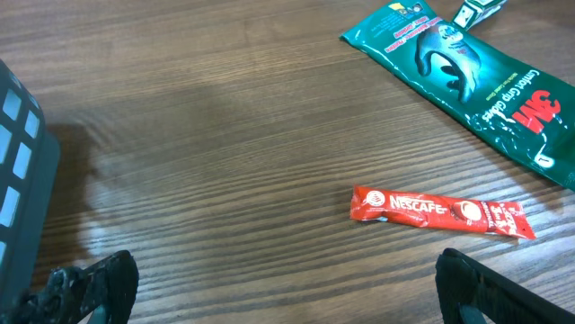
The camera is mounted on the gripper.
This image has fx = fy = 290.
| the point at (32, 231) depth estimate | 9in. |
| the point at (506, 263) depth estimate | 9in. |
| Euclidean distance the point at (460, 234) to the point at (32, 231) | 13in. |
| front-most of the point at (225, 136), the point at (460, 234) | The point at (460, 234). |
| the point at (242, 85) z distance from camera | 13in. |
